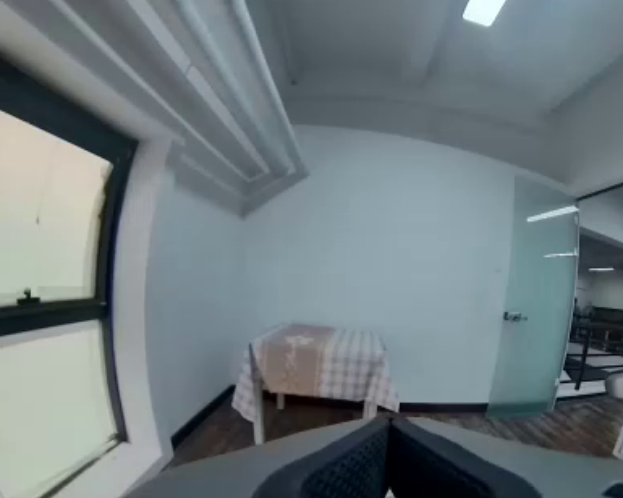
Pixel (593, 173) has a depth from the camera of 145 centimetres.
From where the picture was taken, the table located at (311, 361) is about 130 centimetres away.
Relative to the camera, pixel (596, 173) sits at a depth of 141 centimetres.
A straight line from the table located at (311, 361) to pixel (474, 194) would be 196 centimetres long.
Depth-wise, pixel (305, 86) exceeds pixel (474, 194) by 58 centimetres.
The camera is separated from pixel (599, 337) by 176 centimetres.
